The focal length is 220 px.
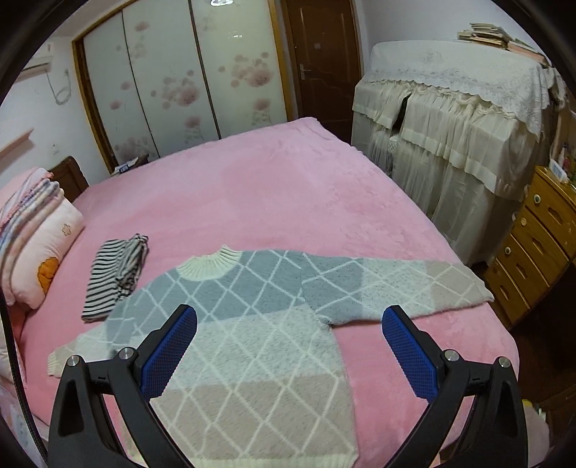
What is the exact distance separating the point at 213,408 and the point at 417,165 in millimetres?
1349

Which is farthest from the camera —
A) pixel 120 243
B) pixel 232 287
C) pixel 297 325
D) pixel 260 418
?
pixel 120 243

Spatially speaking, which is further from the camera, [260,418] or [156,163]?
[156,163]

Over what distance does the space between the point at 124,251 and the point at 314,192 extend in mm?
633

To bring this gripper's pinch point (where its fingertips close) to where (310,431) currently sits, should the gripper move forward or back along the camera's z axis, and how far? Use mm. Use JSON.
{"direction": "forward", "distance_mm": 110}

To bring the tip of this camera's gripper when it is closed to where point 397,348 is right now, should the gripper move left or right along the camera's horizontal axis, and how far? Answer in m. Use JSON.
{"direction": "right", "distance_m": 0.053}

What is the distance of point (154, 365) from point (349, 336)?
0.348 m

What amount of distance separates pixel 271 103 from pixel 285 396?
2.247 metres

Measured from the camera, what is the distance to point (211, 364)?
0.335 metres

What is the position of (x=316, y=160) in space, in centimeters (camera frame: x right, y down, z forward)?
(11.7, -33.4, 83.7)

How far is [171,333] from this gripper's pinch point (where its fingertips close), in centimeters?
7.0

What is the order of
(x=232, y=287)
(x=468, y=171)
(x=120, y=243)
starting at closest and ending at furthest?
(x=232, y=287)
(x=120, y=243)
(x=468, y=171)

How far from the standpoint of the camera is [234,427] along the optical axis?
0.251m

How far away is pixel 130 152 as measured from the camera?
1.871 m

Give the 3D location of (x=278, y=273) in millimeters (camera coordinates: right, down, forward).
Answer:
(-19, 62, 467)

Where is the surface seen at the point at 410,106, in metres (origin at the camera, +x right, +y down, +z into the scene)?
(0.711, -0.802, 0.952)

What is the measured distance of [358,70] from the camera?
7.008 ft

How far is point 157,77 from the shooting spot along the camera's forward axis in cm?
139.6

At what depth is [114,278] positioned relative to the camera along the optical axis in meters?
0.481

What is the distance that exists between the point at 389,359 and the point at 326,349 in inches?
4.36

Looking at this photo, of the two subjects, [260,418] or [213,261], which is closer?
[260,418]

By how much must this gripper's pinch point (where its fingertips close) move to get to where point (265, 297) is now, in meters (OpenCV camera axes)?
(-0.043, 0.072, 0.301)

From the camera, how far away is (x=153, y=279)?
1.694ft

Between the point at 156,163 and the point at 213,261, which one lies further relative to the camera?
the point at 156,163

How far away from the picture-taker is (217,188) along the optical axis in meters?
0.819

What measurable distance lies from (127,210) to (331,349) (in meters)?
1.097

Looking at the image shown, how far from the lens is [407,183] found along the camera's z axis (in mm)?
1168
